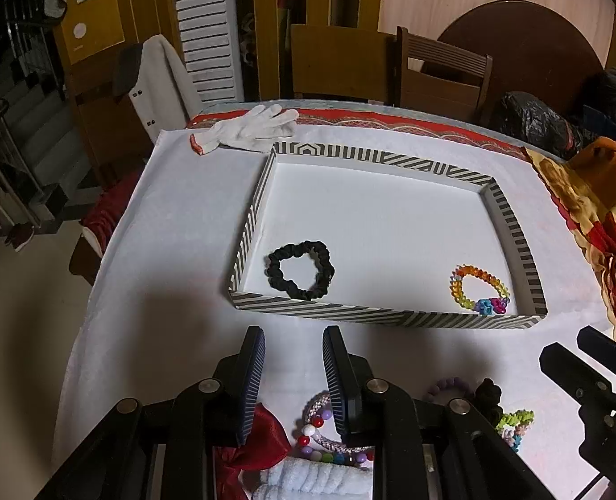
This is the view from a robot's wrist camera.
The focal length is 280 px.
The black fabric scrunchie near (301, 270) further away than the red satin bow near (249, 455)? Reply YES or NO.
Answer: YES
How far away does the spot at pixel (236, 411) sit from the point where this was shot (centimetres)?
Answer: 6.7 centimetres
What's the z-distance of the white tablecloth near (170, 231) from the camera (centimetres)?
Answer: 29.9 centimetres
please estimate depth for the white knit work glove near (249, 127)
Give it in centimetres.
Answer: 42.7 centimetres
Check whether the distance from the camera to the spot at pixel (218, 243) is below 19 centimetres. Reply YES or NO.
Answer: NO
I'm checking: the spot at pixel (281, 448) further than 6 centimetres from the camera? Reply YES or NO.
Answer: YES
